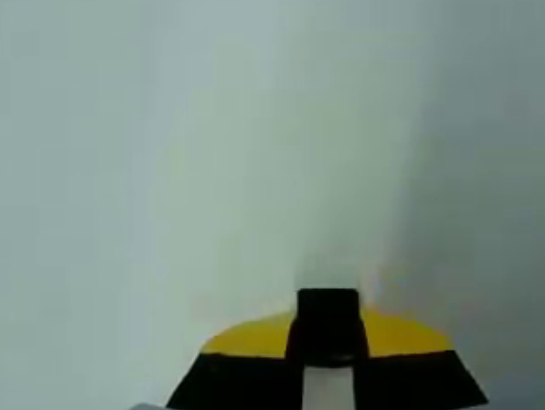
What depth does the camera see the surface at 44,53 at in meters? 0.137
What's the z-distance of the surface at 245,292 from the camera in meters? 0.123
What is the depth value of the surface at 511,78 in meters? 0.114
